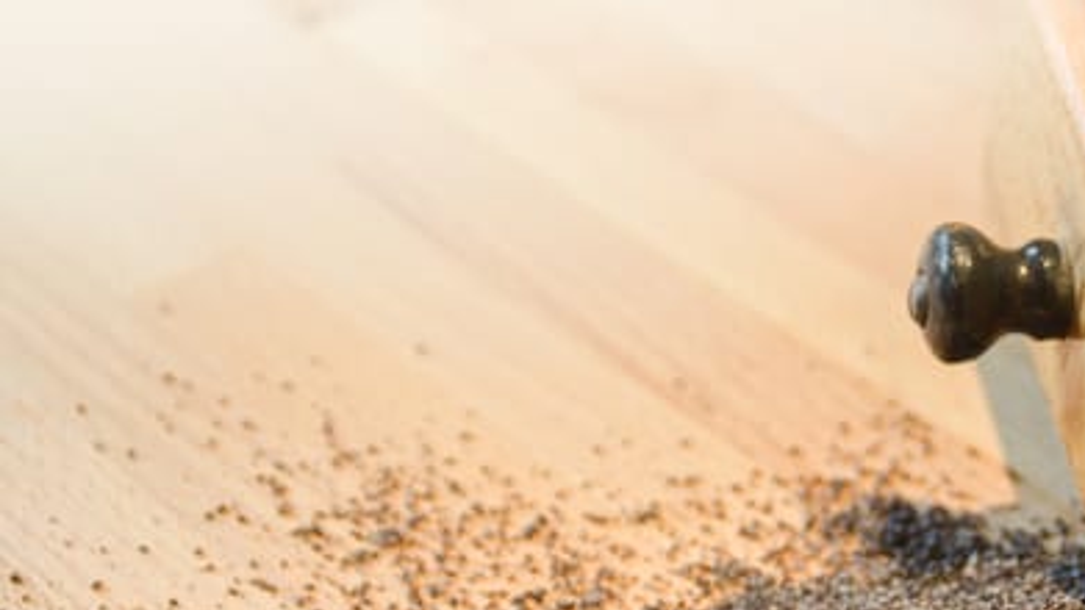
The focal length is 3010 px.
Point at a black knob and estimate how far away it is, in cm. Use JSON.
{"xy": [989, 292], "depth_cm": 38.5}
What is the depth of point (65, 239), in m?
0.490
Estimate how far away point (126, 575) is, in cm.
41.7
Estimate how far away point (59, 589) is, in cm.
41.4
